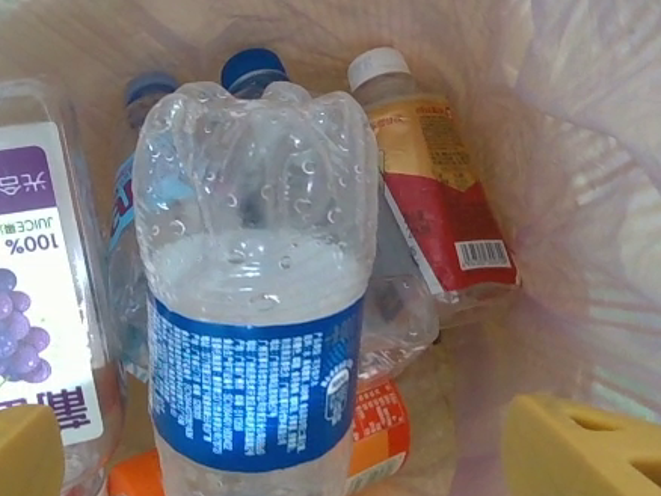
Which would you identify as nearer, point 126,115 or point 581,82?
point 581,82

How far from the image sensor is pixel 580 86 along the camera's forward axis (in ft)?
0.509

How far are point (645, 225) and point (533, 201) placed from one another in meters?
0.072

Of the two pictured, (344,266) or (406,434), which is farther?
(406,434)

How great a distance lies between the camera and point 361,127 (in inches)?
5.55

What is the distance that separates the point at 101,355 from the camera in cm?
16.5

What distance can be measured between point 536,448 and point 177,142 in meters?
0.092

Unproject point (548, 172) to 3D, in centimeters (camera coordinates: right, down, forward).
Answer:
(6.9, -2.4, 19.3)

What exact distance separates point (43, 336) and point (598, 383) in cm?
15.6

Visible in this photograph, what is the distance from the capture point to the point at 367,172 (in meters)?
0.141

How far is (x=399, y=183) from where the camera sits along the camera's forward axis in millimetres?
246

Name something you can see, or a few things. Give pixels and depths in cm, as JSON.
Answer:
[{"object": "blue label", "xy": [255, 336], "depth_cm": 12.9}]

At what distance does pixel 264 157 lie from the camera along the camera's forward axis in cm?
13.1

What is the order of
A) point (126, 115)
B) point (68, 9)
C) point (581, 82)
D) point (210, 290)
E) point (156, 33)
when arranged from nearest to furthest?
point (210, 290) → point (581, 82) → point (68, 9) → point (156, 33) → point (126, 115)

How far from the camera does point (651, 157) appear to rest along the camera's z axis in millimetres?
133

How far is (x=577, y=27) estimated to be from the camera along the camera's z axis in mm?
147

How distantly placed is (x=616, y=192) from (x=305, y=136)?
0.258 feet

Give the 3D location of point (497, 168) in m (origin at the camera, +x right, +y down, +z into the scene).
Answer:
(0.068, -0.033, 0.249)
